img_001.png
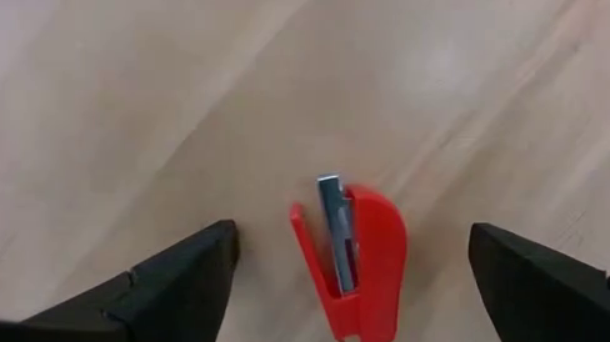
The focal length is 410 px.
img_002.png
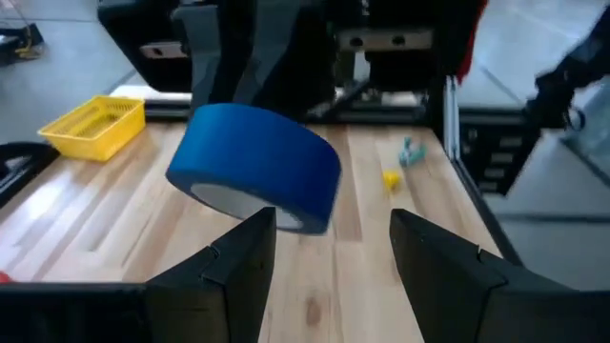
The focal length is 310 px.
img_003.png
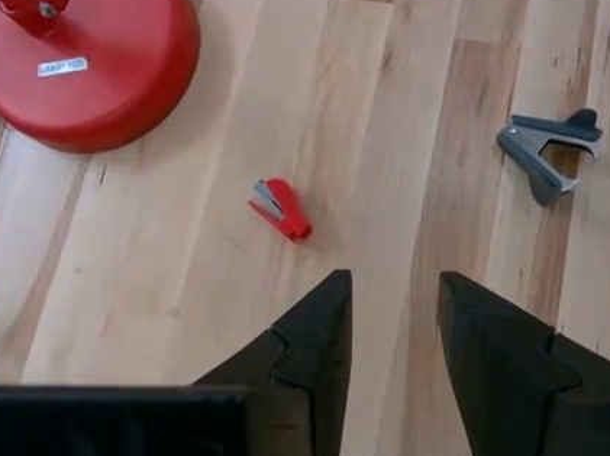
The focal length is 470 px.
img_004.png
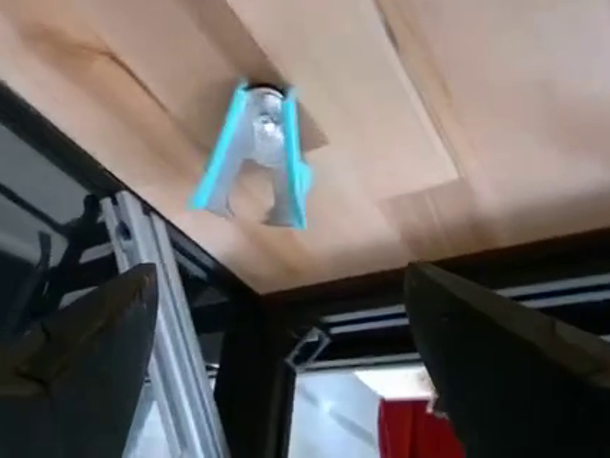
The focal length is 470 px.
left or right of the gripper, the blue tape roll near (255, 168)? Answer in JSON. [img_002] {"value": "left"}
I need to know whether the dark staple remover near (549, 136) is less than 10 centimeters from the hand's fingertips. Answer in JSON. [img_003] {"value": false}
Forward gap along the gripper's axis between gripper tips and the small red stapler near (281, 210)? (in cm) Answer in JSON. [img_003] {"value_cm": 17.0}
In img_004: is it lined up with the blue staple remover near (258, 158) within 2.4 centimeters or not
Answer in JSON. {"value": true}
